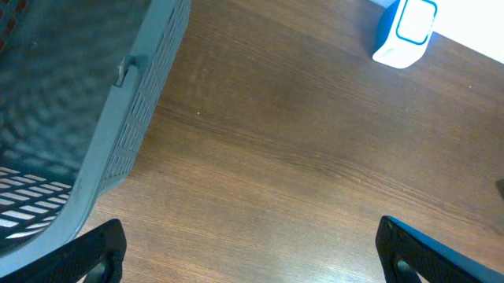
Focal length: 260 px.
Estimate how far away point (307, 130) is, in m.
0.519
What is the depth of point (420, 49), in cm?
52.2
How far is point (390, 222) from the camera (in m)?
0.088
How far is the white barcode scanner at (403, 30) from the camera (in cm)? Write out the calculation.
Physical size ~ 10.5 cm
Edge pixels: (379, 24), (429, 38)
Size in pixels = sqrt((429 - 379)**2 + (38 - 24)**2) = 52 px
Depth = focal length * physical size / size in pixels = 260 * 10.5 / 52 = 52.5 cm
